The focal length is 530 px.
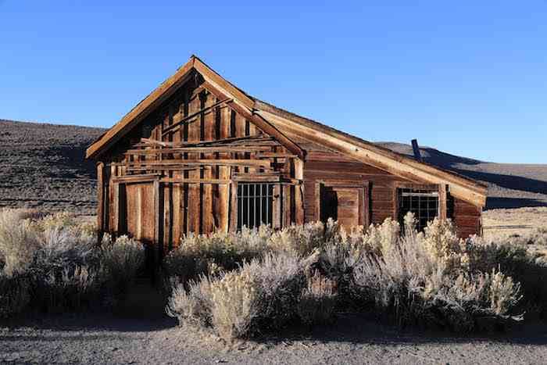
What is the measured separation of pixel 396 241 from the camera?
31.2ft

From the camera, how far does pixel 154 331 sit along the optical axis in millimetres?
6902

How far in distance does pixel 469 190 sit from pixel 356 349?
5880 mm

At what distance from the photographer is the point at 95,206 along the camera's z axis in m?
33.4

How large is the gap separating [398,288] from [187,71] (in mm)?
6949

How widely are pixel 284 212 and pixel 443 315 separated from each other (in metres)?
4.90

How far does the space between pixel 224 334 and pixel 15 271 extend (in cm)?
335

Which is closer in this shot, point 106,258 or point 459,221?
point 106,258

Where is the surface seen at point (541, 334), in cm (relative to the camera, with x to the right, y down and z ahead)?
(366, 206, 720)

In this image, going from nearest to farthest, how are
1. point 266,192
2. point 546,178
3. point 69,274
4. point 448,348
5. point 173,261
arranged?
point 448,348
point 69,274
point 173,261
point 266,192
point 546,178

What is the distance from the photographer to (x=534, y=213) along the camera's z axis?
36406mm

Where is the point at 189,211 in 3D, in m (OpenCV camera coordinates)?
(-1.84, 0.63, 11.59)

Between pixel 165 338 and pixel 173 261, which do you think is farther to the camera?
pixel 173 261

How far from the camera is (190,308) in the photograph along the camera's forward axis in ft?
21.5

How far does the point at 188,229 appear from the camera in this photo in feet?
37.9

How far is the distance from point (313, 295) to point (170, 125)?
21.3ft

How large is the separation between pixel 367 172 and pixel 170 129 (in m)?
4.47

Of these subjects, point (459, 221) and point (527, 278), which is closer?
point (527, 278)

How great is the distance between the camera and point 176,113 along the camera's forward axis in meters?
11.9

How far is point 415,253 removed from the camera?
294 inches

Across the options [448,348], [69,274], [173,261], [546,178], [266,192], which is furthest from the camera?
[546,178]

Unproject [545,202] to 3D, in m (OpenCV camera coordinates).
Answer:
(25.22, 1.88, 48.94)

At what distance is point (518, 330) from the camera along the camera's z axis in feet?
23.7
